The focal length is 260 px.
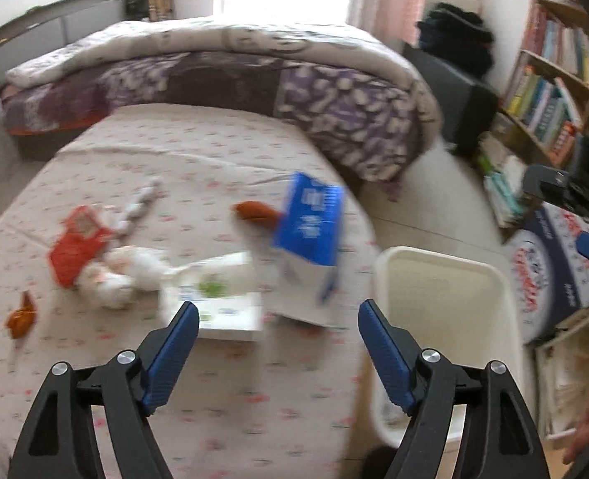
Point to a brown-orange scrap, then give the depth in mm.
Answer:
[257, 210], 273 mm

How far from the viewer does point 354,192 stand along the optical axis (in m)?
0.63

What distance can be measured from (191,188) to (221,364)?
0.712 ft

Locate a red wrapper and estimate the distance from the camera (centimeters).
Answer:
(76, 247), 18.4 centimeters

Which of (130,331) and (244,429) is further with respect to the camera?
(130,331)

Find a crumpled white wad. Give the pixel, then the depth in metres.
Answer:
[126, 271], 0.201 metres

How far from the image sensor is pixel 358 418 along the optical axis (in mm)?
173

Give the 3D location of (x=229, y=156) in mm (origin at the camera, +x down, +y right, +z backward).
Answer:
(-119, -92, -346)

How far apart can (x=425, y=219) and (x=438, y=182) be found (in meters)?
0.26

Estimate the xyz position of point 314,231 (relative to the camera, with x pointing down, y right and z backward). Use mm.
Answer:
(-8, 18, -233)

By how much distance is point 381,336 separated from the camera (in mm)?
90

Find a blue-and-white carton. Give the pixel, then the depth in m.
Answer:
(312, 230), 0.233 m

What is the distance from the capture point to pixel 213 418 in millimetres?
160

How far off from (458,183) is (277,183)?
2.965 ft

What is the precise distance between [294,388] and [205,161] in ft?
0.99

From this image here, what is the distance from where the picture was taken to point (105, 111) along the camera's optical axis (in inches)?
18.81

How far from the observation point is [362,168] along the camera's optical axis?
0.46 metres

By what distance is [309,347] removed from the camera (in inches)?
8.15

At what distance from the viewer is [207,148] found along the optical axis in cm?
35.2

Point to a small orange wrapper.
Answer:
(21, 317)

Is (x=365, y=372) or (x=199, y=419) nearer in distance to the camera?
(x=199, y=419)

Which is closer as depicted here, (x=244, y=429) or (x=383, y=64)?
(x=244, y=429)
